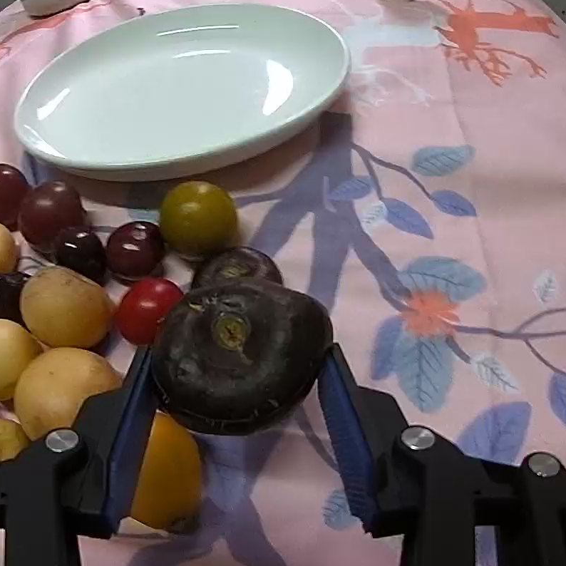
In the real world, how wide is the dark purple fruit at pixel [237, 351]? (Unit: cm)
4.1 cm.
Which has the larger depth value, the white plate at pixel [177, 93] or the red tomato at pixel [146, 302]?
The white plate.
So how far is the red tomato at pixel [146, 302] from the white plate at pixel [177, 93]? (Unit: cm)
20.8 cm.
